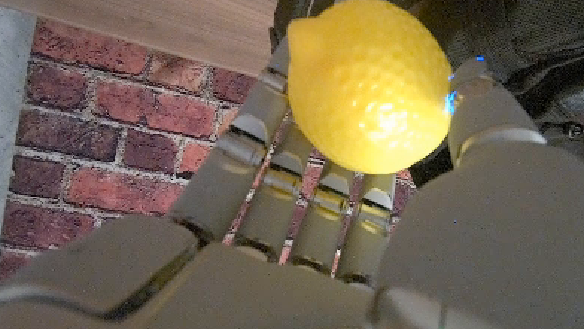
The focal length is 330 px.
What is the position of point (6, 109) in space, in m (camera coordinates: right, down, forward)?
(-0.502, -0.087, 0.675)

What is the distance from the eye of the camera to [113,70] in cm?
59.6

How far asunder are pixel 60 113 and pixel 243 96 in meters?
0.284

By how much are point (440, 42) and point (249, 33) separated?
0.950ft

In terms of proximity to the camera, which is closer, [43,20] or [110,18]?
[110,18]

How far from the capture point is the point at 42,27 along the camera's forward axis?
597 millimetres

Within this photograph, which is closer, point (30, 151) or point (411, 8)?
point (411, 8)

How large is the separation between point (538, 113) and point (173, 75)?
54.9 cm

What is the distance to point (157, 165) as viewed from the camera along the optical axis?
1.945 ft

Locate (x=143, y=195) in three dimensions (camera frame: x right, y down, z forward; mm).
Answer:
(-241, 50, 587)

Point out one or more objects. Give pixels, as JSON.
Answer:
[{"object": "yellow ball", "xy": [368, 85]}]

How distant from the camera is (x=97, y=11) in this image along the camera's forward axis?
0.502m

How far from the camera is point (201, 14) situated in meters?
0.444

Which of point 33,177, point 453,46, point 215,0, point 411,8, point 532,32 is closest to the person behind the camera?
point 532,32

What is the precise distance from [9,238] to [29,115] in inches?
7.05

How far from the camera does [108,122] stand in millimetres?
592

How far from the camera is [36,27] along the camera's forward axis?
59.7 cm

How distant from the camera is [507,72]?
7.69 inches
